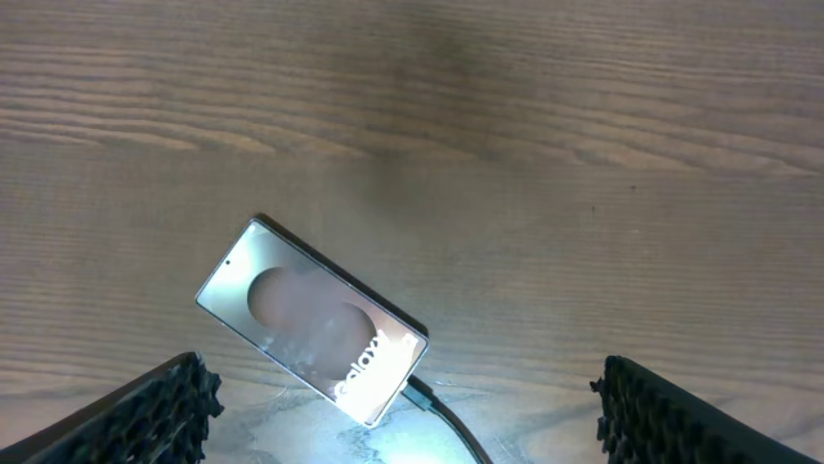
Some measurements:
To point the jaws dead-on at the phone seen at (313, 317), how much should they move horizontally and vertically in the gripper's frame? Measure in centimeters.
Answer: Shift 7.5 cm to the left and 12.0 cm down.
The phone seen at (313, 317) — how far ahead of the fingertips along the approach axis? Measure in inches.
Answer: 7.0 in or so.
